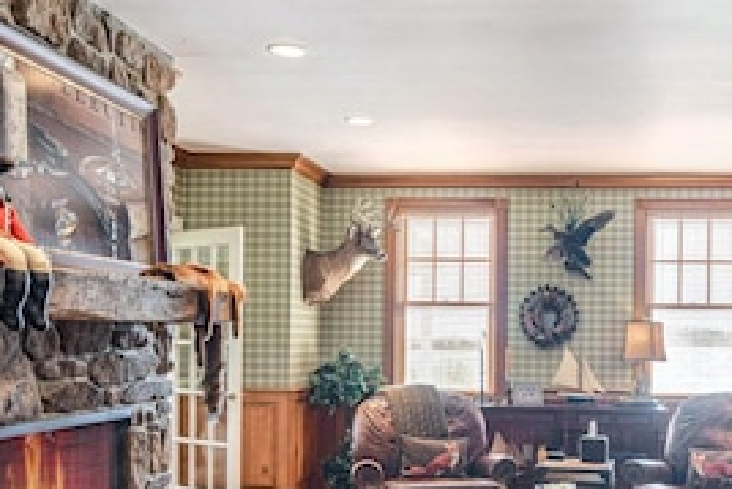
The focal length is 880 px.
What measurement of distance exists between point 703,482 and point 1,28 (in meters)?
3.86

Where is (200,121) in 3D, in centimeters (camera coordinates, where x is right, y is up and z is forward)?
(-97, 73, 585)

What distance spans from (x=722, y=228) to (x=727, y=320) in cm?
73

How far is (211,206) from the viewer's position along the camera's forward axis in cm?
688

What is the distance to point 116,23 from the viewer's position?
4.06m

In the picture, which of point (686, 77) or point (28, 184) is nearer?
point (28, 184)

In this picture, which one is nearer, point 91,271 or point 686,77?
point 91,271

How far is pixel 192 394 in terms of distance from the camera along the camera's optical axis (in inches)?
237

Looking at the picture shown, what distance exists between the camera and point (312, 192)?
7.16m

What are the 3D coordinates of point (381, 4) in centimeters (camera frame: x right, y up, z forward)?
(8, 93, 362)

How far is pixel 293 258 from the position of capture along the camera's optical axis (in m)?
6.68

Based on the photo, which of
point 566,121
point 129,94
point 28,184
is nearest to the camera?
point 28,184

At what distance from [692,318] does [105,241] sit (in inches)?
178

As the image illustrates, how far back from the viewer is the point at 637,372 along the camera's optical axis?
6518 millimetres

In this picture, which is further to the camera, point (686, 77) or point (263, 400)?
point (263, 400)

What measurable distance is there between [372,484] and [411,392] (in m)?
0.84

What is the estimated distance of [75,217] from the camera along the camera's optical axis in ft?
11.8

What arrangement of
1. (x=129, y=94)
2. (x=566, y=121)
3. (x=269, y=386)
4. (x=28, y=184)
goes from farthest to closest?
(x=269, y=386), (x=566, y=121), (x=129, y=94), (x=28, y=184)

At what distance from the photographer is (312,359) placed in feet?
23.1

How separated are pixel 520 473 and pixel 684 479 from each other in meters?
1.20

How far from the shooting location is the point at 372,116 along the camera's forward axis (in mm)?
5441

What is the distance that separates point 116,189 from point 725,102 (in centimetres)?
308

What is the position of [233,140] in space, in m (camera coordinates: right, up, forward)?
(-0.85, 0.68, 6.39)
